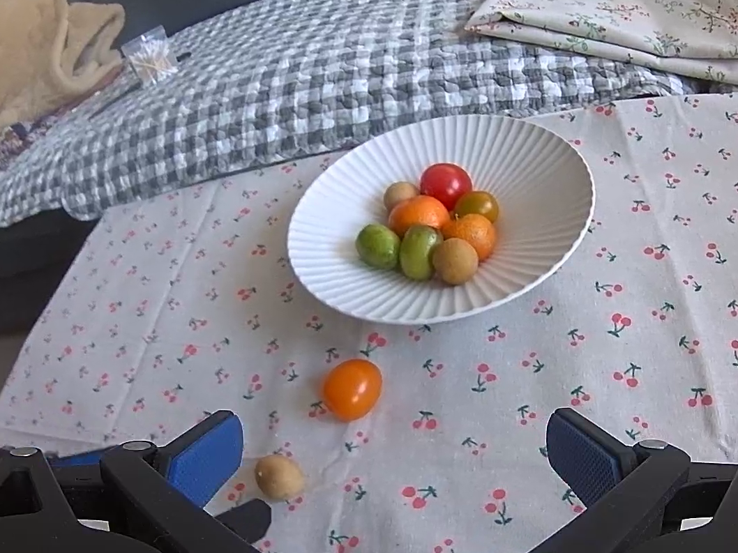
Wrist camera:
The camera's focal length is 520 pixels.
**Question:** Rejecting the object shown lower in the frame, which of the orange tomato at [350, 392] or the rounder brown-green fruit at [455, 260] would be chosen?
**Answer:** the rounder brown-green fruit

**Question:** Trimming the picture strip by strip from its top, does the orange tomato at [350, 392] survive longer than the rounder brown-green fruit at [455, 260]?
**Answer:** yes

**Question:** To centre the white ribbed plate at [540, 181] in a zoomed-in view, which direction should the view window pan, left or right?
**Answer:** right

